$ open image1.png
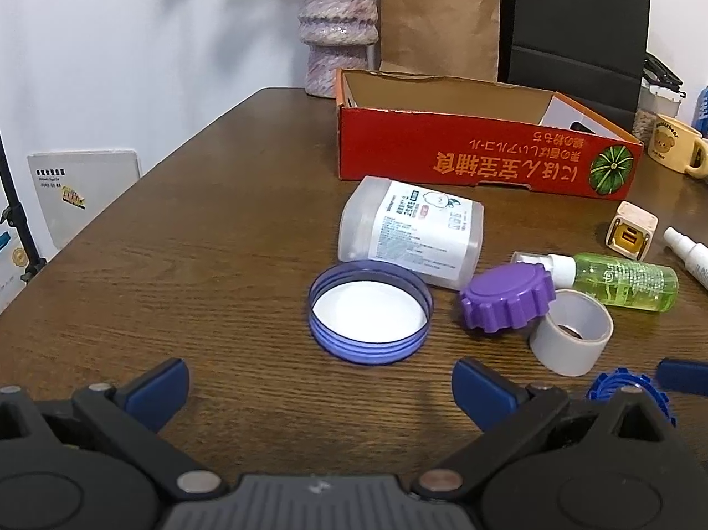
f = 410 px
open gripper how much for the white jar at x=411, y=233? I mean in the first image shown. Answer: 8.3 centimetres
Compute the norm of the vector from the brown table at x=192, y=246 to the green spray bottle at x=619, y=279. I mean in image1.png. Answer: 29.2 centimetres
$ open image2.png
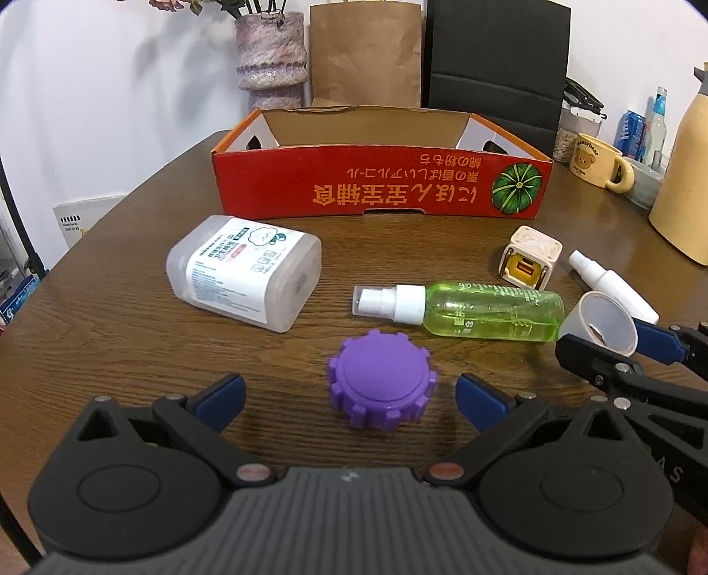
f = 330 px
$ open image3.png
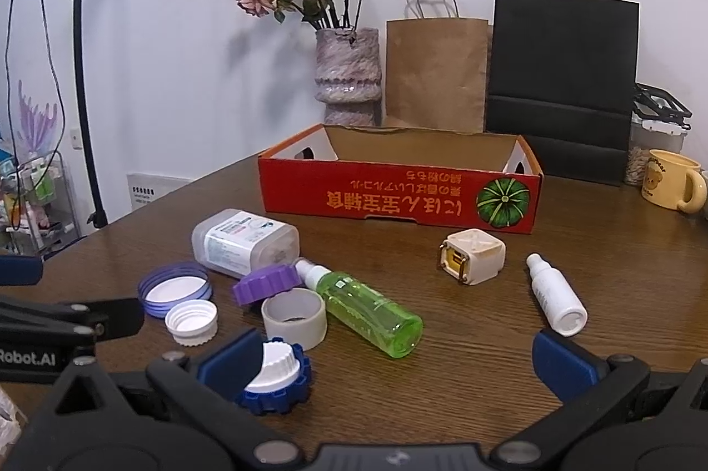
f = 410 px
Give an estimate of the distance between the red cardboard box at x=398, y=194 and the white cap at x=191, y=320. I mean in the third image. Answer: 26.3 centimetres
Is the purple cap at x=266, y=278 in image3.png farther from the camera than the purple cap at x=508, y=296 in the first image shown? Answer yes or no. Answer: yes
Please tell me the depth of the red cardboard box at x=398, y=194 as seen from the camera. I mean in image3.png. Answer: 46.0 centimetres
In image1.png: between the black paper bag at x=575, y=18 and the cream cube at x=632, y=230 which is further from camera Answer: the black paper bag
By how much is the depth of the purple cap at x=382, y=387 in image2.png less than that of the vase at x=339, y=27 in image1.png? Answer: 42.6 centimetres
